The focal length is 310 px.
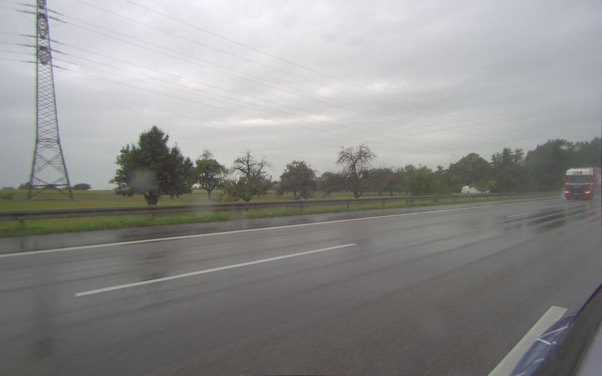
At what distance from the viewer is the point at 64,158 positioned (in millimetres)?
55131

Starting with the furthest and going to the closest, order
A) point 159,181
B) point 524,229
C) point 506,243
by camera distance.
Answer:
point 159,181, point 524,229, point 506,243

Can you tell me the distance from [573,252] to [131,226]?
42.5 feet

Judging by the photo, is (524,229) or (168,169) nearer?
(524,229)

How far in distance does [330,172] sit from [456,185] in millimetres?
30714

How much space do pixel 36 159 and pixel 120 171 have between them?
120 feet

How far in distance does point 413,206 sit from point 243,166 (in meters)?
20.9

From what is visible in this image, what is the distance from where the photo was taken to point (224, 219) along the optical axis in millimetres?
13785

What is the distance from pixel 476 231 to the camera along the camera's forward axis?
32.6 ft

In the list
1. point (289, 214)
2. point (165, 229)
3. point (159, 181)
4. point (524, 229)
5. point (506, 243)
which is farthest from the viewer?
point (159, 181)

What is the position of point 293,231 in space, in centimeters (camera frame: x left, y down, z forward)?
(11, 145, 997)

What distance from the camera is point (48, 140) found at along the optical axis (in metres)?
56.8

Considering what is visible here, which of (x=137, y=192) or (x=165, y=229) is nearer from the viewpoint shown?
(x=165, y=229)

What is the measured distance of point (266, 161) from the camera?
3481cm

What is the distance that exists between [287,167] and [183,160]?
3981 cm

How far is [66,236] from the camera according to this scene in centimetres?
904

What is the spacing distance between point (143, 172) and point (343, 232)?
24.1m

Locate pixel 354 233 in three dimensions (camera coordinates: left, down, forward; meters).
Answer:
(-1.77, 1.44, 9.49)

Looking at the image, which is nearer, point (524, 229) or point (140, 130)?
point (524, 229)

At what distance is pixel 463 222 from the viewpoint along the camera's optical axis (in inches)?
479

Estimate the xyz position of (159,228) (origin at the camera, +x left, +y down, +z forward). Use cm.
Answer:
(489, 151, 1106)

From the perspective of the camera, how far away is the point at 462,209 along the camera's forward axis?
749 inches

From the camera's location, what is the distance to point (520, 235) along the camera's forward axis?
9103 millimetres
